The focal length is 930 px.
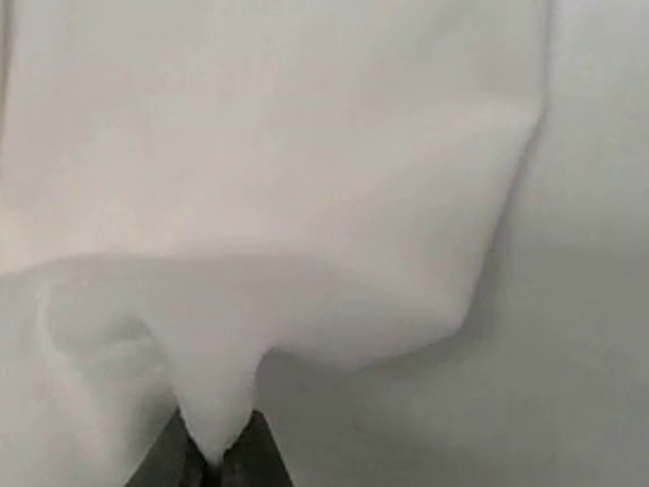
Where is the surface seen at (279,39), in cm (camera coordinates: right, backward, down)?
(-0.8, -17.2, -3.7)

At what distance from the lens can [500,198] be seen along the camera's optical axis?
6.62 inches

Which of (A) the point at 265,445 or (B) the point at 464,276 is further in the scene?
(B) the point at 464,276

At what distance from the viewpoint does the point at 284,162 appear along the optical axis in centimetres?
17.6

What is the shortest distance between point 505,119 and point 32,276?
0.314ft

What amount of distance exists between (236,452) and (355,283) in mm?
60

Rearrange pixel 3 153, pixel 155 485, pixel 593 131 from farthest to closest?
1. pixel 3 153
2. pixel 593 131
3. pixel 155 485

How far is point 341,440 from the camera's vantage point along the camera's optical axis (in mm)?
183

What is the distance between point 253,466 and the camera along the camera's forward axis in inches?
4.47

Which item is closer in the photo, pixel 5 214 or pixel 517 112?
pixel 517 112

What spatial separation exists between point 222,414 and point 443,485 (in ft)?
0.205

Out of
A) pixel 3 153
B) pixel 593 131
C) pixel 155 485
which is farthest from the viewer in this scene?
pixel 3 153

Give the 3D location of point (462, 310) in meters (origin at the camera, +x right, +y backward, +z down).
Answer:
(0.025, -0.172, 0.012)

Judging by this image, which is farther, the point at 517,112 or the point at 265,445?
the point at 517,112

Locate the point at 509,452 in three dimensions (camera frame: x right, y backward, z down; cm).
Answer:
(3.5, -17.7, 4.0)

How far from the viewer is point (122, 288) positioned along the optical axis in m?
0.176

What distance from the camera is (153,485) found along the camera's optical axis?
10.5 cm

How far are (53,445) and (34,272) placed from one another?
0.116 feet

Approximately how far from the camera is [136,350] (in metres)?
0.172

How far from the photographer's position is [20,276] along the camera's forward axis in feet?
0.611

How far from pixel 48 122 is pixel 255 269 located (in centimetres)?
5.1

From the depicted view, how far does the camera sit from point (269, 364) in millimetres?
182

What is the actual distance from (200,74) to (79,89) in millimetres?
25
